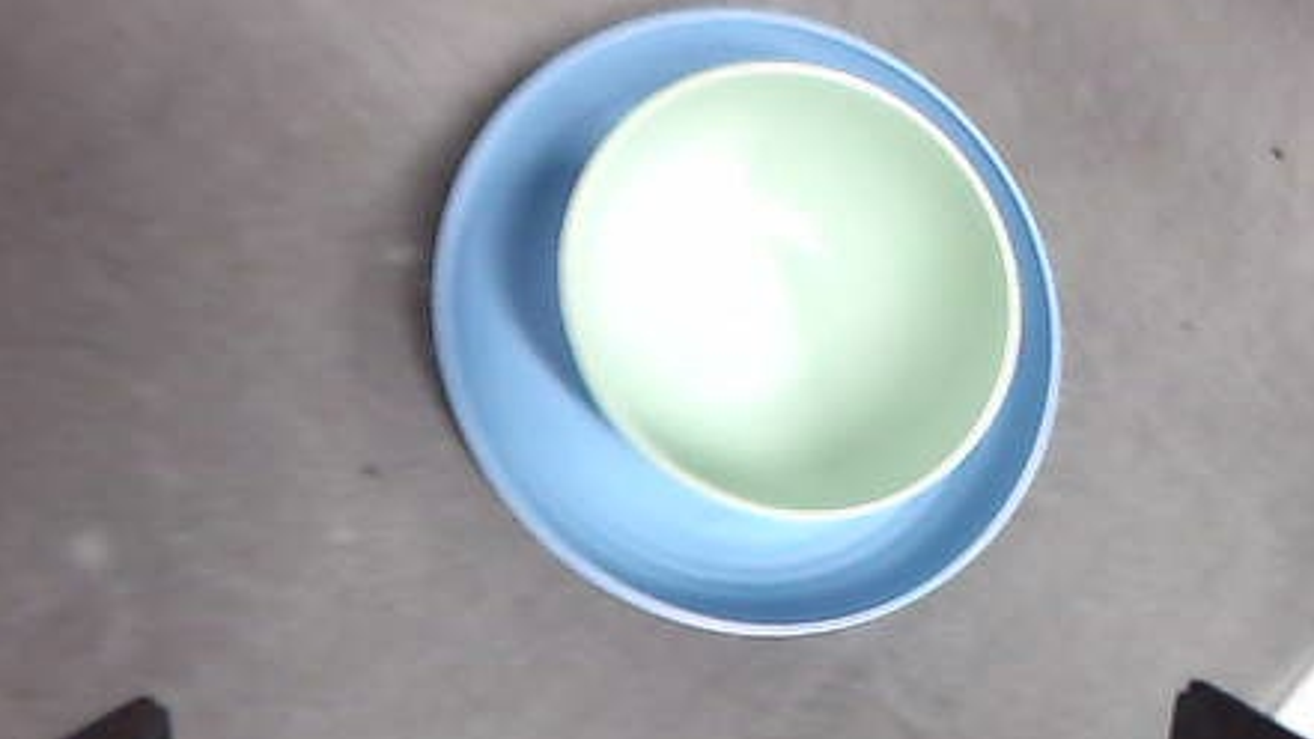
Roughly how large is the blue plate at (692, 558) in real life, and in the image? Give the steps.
Actual size: about 20.2 cm
Edges: (515, 92), (976, 553)
Size in pixels = sqrt((976 - 515)^2 + (553 - 92)^2) = 652 px
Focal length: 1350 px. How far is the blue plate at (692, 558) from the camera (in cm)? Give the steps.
Distance from the camera = focal length * actual size / size in pixels = 1350 * 20.2 / 652 = 41.8 cm
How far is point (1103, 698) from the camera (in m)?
0.44
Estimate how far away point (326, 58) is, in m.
0.43
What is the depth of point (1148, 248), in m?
0.48
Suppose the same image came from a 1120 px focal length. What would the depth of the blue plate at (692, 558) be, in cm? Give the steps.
Distance from the camera = focal length * actual size / size in pixels = 1120 * 20.2 / 652 = 34.7 cm
